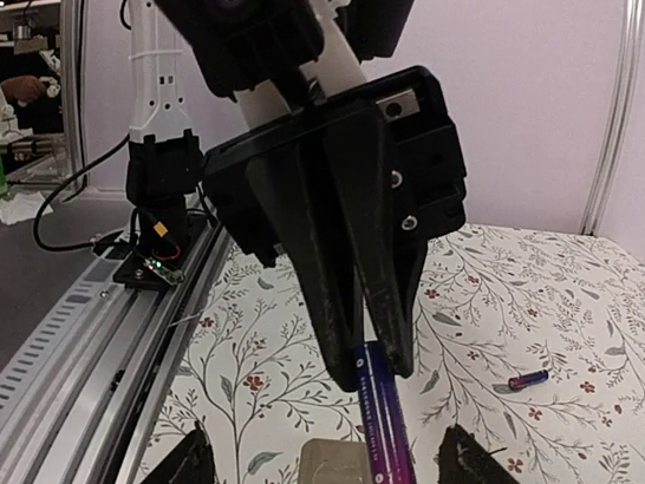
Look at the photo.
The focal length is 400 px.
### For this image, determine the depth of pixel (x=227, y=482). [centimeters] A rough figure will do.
about 22 centimeters

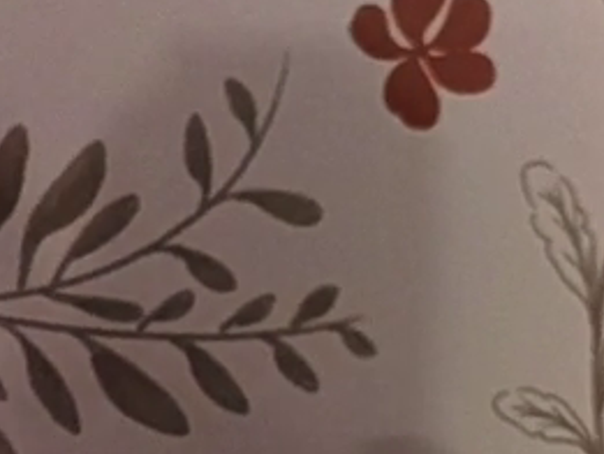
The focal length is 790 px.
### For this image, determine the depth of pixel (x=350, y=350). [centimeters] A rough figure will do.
about 9 centimeters

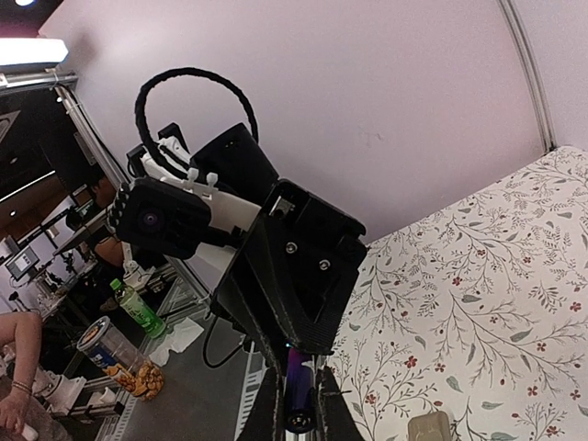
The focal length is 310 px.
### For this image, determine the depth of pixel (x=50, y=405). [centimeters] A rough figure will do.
about 61 centimeters

